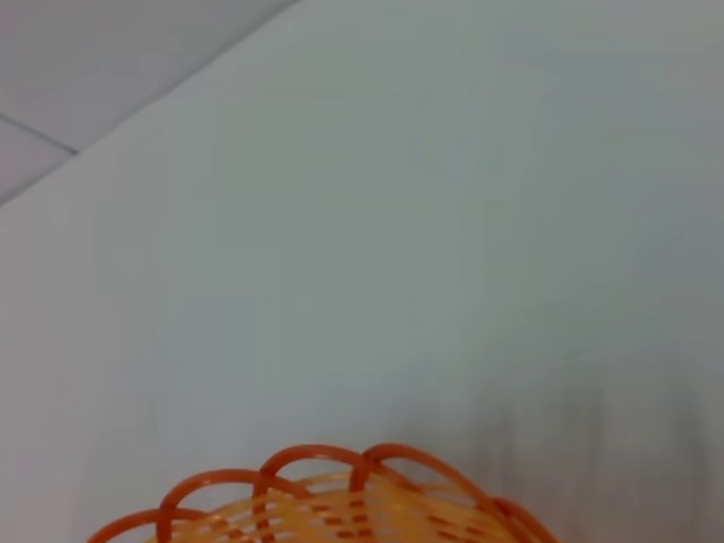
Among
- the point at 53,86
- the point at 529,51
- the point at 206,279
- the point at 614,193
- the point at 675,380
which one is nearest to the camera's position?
the point at 675,380

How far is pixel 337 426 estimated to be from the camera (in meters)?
0.317

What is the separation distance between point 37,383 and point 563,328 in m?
0.340

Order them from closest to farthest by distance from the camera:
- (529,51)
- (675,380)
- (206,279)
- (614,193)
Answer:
(675,380) → (614,193) → (529,51) → (206,279)

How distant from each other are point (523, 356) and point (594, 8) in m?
0.117

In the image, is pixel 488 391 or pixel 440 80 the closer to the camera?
pixel 488 391

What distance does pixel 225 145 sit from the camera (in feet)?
1.487

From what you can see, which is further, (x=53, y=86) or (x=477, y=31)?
(x=53, y=86)

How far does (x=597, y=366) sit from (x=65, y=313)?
351mm

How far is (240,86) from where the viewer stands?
1.521 ft

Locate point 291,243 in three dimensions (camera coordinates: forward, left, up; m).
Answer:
(0.380, 0.029, 0.011)

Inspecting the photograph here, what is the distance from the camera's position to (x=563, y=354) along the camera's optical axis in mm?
257

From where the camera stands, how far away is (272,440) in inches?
13.39

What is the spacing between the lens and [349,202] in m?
0.360

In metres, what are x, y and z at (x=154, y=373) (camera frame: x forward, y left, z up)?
(0.421, 0.092, -0.045)

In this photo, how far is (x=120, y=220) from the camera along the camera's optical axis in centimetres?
50.8

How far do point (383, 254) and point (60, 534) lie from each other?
0.212 metres

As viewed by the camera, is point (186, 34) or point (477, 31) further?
point (186, 34)

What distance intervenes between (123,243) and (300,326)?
177 millimetres

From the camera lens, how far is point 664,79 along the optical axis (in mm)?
266

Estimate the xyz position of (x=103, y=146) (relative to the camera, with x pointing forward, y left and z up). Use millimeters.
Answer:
(564, 152, 74)

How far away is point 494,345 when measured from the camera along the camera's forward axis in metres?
0.277

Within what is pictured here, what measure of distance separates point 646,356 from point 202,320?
22.3cm
